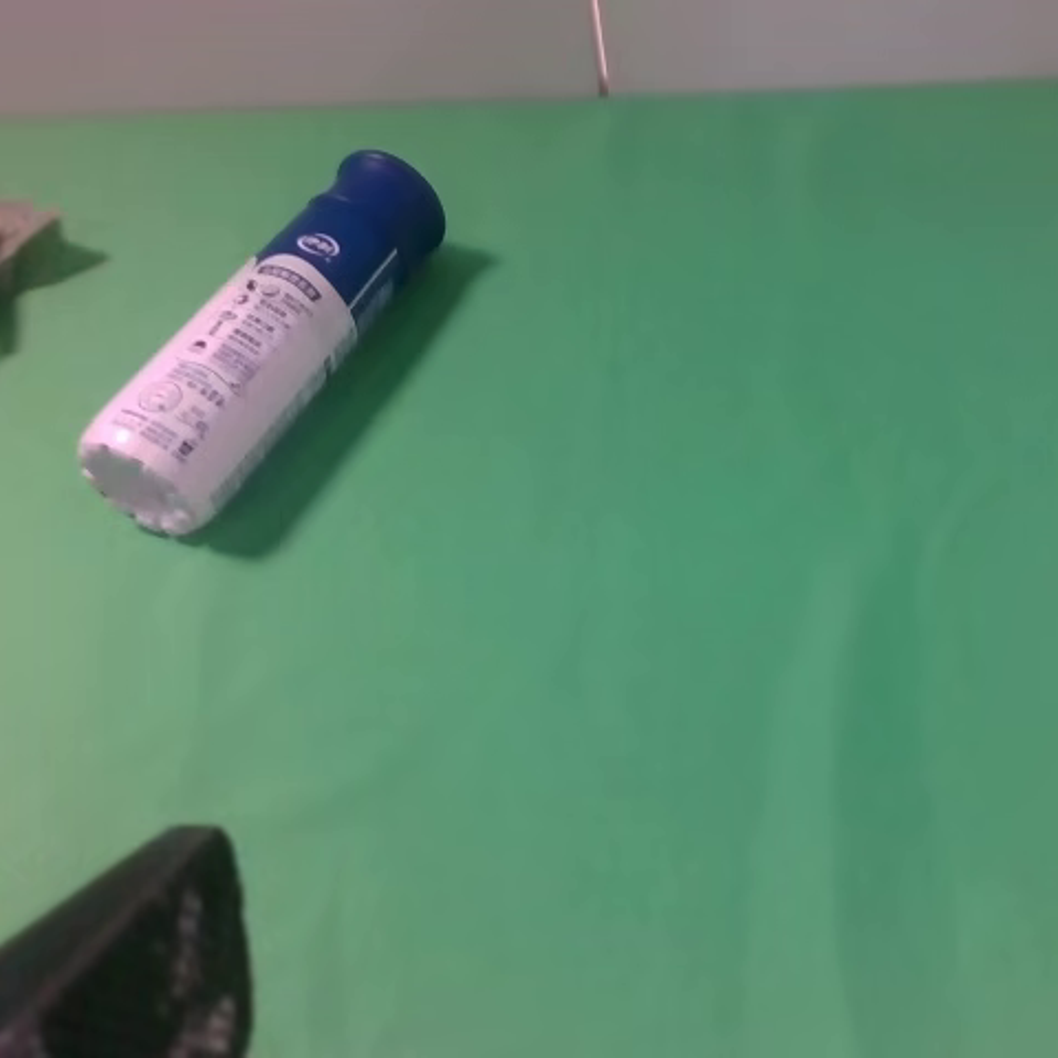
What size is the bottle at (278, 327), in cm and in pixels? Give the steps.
Real span ~ 17.4 cm
Endpoints: (118, 508), (417, 172)
Span in the image = sqrt((417 - 118)**2 + (508 - 172)**2) = 450 px
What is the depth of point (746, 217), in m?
0.578
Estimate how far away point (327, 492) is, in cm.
47.9
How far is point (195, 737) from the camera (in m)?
0.412
